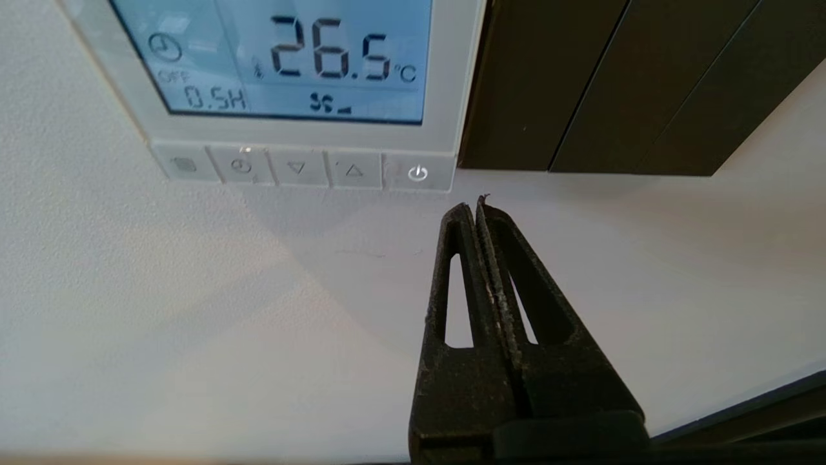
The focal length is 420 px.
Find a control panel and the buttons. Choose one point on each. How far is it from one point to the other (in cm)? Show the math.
Control panel: at (452, 138), depth ~ 10.9 cm
Buttons: at (417, 173), depth ~ 11.9 cm
Difference in the image plane ~ 1.2 cm
Depth difference = 11.9 - 10.9 = 1.0 cm
Straight-line distance = sqrt(difference in the image plane**2 + depth difference**2) = sqrt(1.2**2 + 1.0**2) = 1.6 cm
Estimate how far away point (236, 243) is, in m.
0.176
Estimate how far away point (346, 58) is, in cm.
9.2
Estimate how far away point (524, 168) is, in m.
0.127
